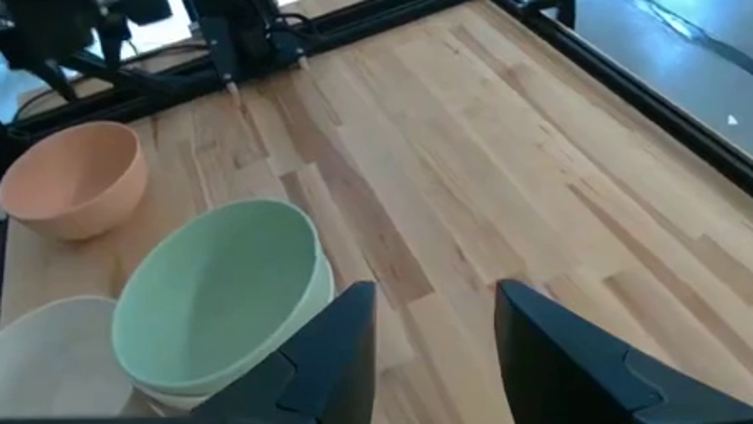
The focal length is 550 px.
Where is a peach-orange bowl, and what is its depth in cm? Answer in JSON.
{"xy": [71, 189], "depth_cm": 63.8}
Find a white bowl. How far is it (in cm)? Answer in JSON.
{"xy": [41, 374], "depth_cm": 47.0}
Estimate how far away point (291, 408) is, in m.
0.06
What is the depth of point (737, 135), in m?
1.81
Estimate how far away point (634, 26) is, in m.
2.32
